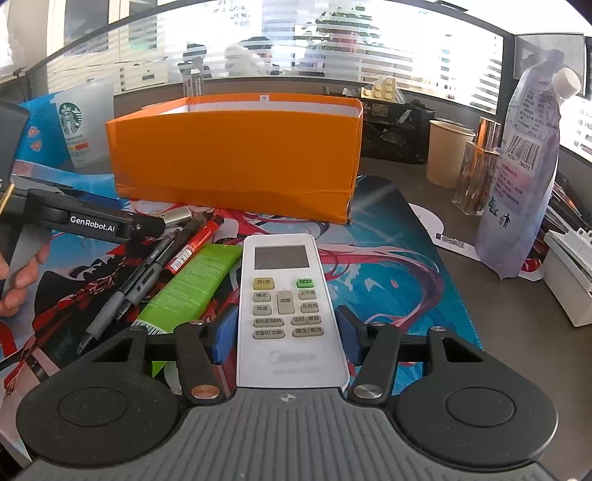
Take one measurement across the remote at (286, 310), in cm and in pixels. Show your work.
Actual size ~ 4.5 cm
Opposite edges: (239, 309), (333, 311)
Apparent size = sqrt((333 - 239)**2 + (311 - 309)**2) = 94 px
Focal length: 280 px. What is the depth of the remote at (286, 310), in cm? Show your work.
Depth = focal length * actual size / apparent size = 280 * 4.5 / 94 = 13.4 cm
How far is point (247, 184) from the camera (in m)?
0.258
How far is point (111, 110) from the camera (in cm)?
46.0
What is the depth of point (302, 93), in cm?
50.7
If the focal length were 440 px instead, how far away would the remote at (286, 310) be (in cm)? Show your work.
Depth = focal length * actual size / apparent size = 440 * 4.5 / 94 = 21.1 cm
